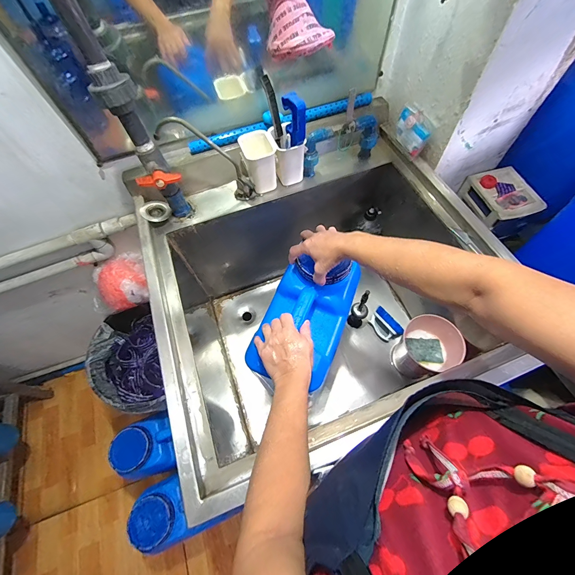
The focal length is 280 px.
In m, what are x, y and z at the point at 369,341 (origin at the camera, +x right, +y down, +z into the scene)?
(0.263, 0.172, 0.914)

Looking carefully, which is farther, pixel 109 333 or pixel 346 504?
pixel 109 333

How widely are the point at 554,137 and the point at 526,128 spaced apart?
7.6cm

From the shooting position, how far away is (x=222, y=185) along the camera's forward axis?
72.5 cm

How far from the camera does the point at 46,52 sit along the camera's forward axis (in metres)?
0.499

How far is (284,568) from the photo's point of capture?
24.2 cm

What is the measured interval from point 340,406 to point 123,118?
0.862 m

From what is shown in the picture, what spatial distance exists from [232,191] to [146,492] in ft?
2.872

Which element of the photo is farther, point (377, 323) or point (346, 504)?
point (377, 323)

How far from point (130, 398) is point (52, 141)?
670 mm

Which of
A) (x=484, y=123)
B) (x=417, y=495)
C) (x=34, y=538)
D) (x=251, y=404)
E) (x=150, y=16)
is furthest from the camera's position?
(x=34, y=538)

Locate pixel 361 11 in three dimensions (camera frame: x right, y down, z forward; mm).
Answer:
(195, -730, 754)

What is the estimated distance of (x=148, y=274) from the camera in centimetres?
58.9

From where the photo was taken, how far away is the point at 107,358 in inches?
35.90

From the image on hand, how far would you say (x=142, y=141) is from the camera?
553 mm

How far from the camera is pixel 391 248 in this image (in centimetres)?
40.7

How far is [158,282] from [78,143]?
36.8cm

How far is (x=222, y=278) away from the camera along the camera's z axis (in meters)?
1.010

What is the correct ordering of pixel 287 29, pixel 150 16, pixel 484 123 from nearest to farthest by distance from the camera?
pixel 287 29
pixel 484 123
pixel 150 16

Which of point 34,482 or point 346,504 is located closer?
point 346,504

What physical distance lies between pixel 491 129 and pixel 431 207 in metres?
0.230

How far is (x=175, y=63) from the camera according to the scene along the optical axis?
0.930 meters

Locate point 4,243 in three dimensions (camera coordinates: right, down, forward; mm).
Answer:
(-728, -115, 734)
